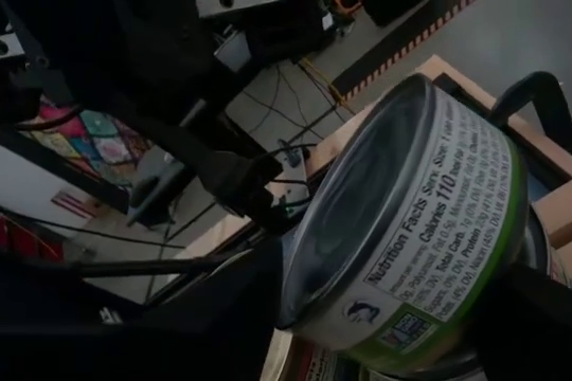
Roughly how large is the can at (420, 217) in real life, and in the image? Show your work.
Real size ~ 7.2 cm
Opposite edges: (331, 349), (485, 121)
Size in pixels = sqrt((485 - 331)**2 + (349 - 121)**2) = 275 px
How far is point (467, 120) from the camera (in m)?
0.089
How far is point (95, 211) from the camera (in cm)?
312.6
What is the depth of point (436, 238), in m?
0.077
